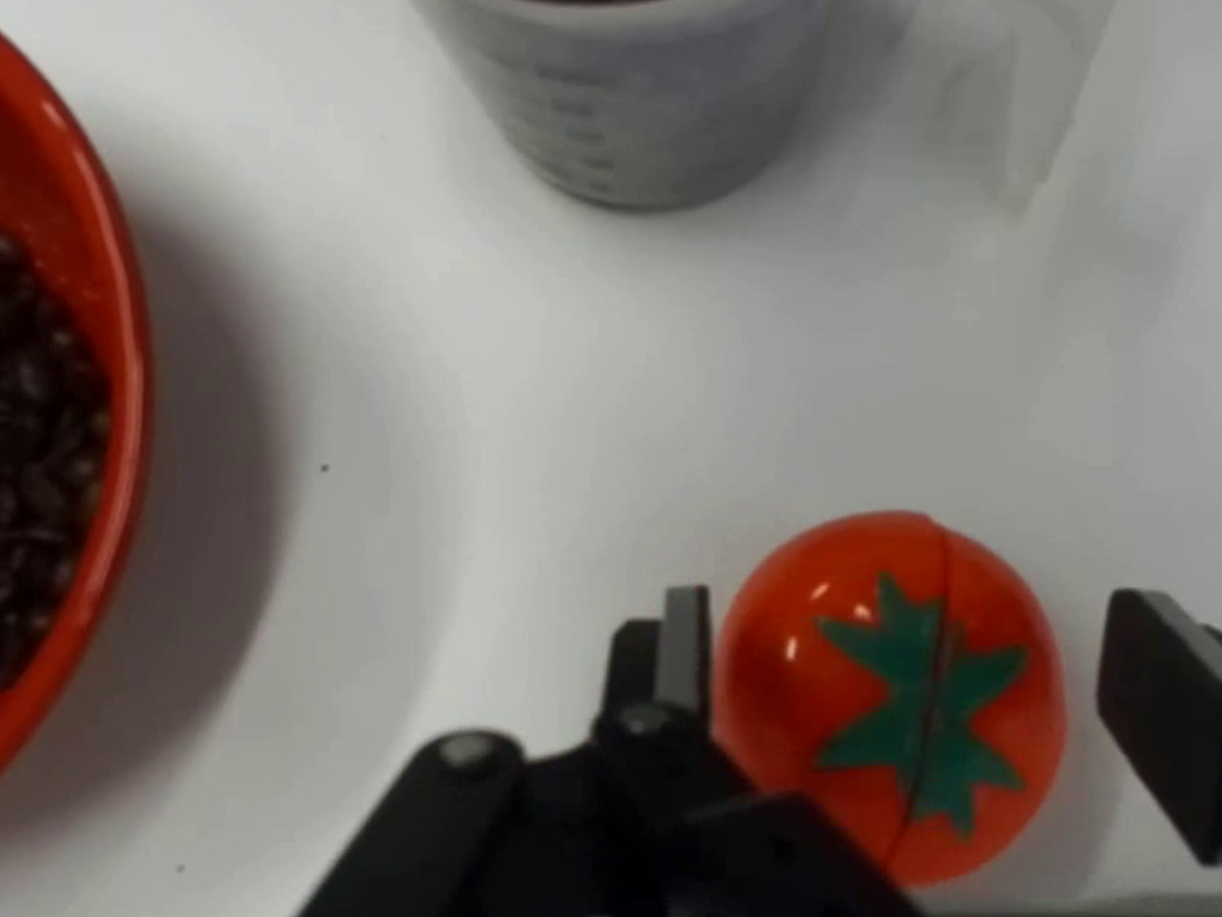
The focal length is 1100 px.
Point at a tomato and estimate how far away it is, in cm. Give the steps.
Position in the image: (893, 691)
Endpoints: (748, 578), (1050, 791)
Apparent size = sqrt((1050 - 748)^2 + (791 - 578)^2) = 370 px
Actual size ≈ 5.8 cm
Distance = focal length * actual size / apparent size = 1100 * 5.8 / 370 = 17.2 cm
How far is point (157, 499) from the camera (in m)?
0.222
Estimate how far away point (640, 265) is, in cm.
22.2
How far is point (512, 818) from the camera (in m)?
0.107
